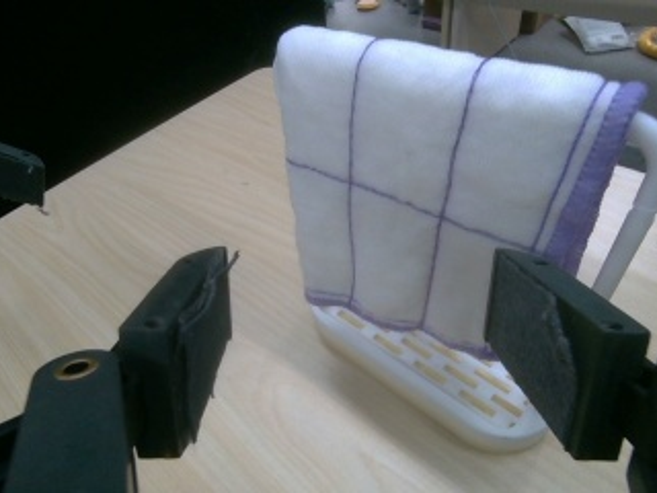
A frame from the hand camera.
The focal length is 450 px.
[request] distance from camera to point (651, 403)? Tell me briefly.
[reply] About 65 mm from the camera.
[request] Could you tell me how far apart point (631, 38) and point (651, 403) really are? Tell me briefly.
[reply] That's roughly 2167 mm.
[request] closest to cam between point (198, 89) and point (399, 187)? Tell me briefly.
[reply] Should be point (399, 187).
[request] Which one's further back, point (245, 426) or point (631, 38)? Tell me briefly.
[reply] My answer is point (631, 38).
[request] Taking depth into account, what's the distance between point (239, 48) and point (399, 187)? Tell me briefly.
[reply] Just about 1333 mm.
